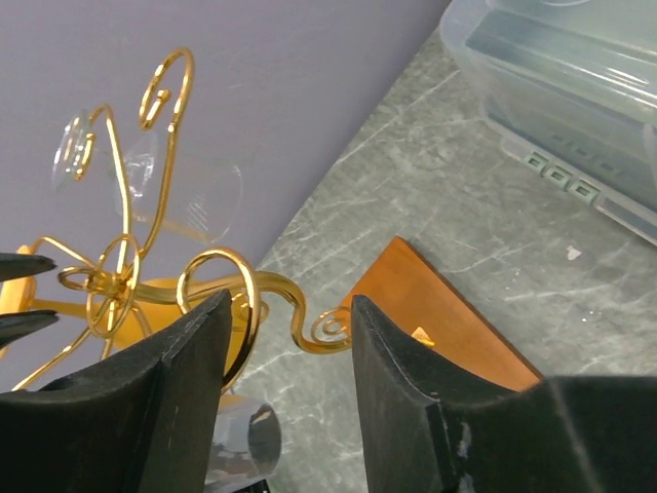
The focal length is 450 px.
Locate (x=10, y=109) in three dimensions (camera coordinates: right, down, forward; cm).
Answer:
(-33.1, -14.3, 44.2)

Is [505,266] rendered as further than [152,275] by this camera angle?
No

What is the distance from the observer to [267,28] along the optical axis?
50.6cm

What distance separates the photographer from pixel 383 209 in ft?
1.793

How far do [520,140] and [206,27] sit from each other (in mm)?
351

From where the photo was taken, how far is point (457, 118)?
0.509 meters

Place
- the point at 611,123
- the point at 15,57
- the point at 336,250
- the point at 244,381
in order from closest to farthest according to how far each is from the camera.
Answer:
the point at 611,123, the point at 15,57, the point at 336,250, the point at 244,381

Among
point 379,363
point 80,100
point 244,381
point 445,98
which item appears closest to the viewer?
point 379,363

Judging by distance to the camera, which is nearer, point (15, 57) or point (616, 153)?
point (616, 153)

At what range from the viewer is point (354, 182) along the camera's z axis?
23.33 inches

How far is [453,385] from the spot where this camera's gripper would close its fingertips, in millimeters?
82

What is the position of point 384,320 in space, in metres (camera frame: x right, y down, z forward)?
(0.014, 0.019, 0.115)

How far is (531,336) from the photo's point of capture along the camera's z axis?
392 millimetres

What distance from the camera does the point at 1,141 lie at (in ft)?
1.496

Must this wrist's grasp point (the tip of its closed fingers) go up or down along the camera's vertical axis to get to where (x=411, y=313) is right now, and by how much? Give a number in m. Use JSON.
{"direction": "down", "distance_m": 0.050}

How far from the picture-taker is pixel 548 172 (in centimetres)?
30.5

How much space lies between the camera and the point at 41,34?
0.417 meters

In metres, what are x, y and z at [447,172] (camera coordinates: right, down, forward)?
(0.130, -0.082, 0.499)

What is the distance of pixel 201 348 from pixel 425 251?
1.323 feet

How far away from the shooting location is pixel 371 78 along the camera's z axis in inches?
23.68

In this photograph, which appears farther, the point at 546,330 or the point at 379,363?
the point at 546,330

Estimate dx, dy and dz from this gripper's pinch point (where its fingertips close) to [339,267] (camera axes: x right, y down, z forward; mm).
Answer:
(26, 9, 419)

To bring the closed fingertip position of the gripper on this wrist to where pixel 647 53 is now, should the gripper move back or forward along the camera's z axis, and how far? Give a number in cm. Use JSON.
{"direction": "forward", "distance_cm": 4.4}

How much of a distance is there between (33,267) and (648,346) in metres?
0.407

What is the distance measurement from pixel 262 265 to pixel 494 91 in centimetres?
45.4

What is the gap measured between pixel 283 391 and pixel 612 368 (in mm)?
368

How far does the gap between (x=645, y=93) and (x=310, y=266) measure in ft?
1.481
